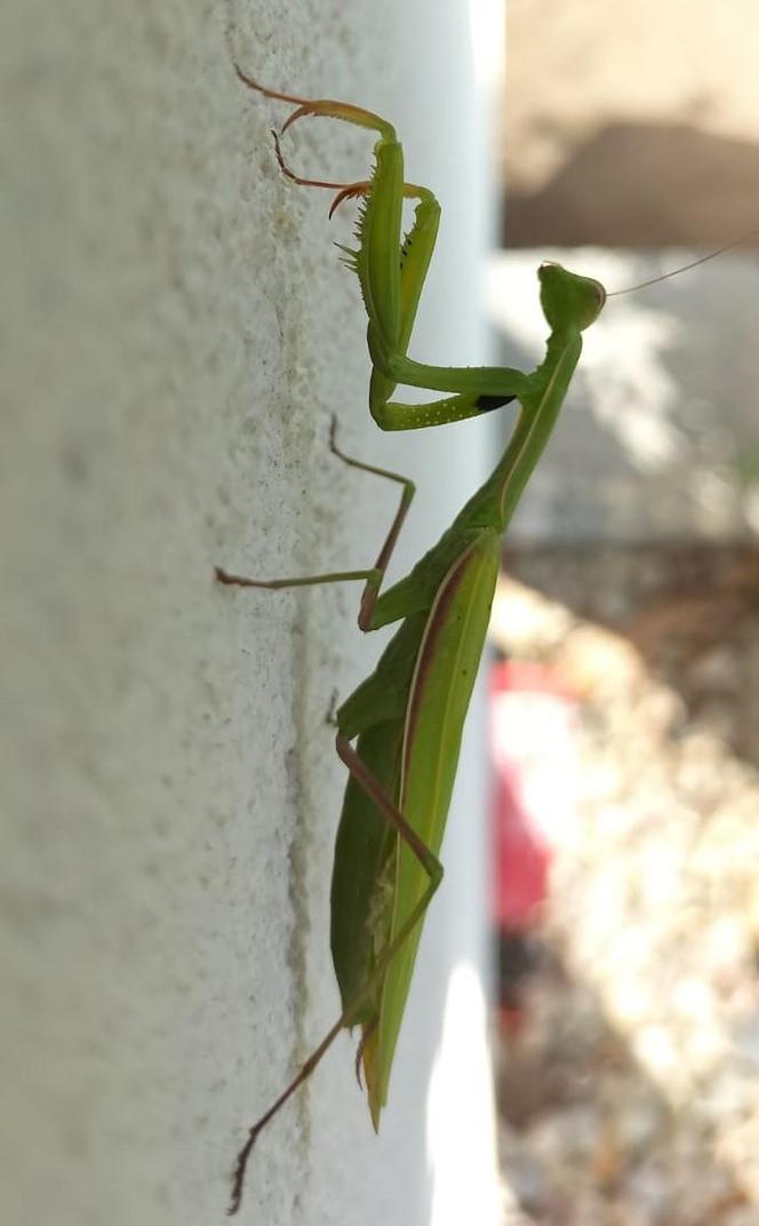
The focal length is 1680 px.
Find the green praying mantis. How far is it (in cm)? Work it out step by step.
Pixel: (422, 606)
Edge pixels: (370, 1112), (388, 125)
Size in the image = √((388 − 370)² + (1112 − 125)²) = 987 px
Actual size ≈ 7.2 cm
Distance = focal length × actual size / size in the image = 1680 × 7.2 / 987 = 12.3 cm
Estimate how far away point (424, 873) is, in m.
0.124
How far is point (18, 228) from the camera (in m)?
0.075
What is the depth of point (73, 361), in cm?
7.8
